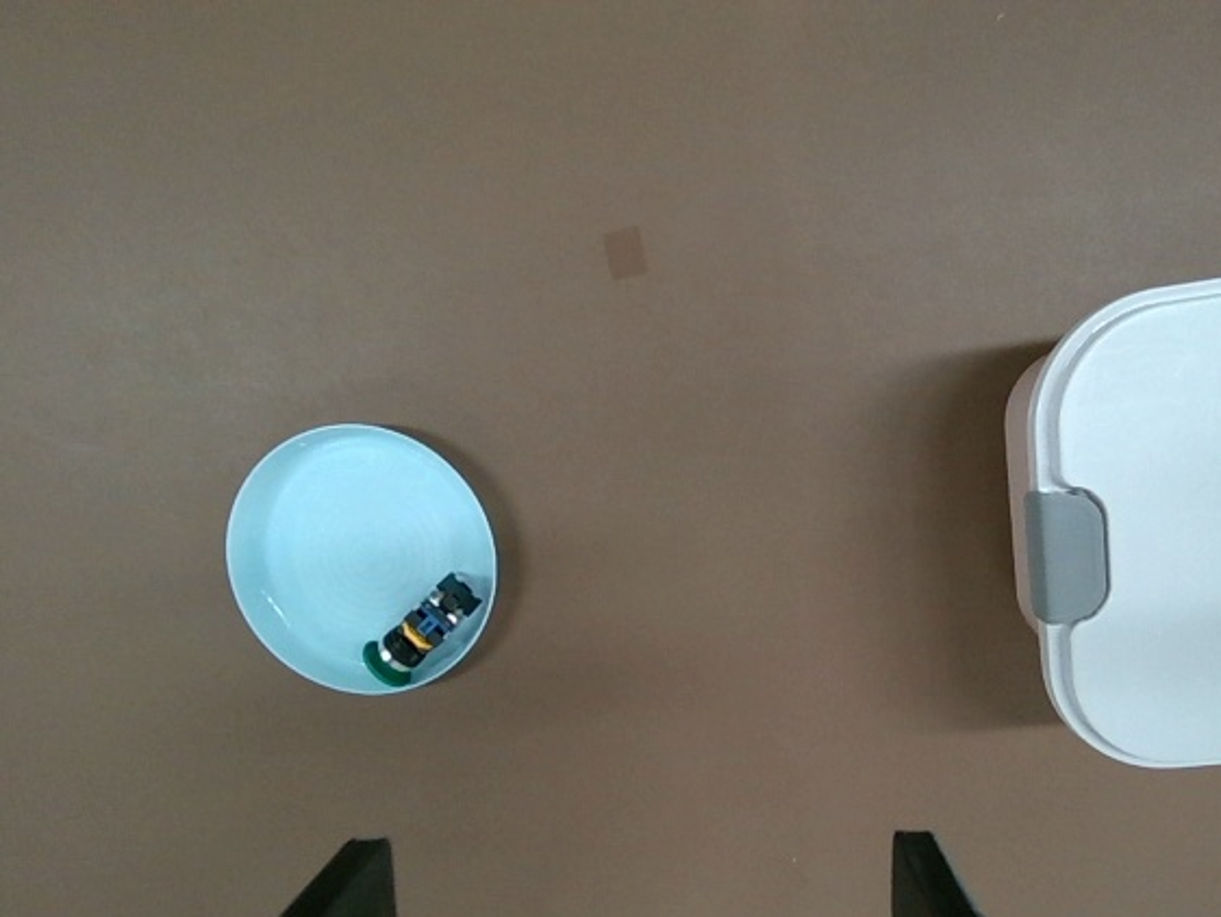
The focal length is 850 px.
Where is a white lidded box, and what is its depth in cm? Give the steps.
Pixel: (1215, 676)
Endpoints: (1199, 283), (1199, 765)
Size in the image = 765 - 283 = 482 px
Real size ≈ 23.2 cm
Distance = focal length * real size / size in the image = 850 * 23.2 / 482 = 40.9 cm
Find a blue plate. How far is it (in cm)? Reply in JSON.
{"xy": [326, 546], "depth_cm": 57.5}
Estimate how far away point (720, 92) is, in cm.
51.5
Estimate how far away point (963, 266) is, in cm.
52.6
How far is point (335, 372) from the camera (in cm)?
55.7
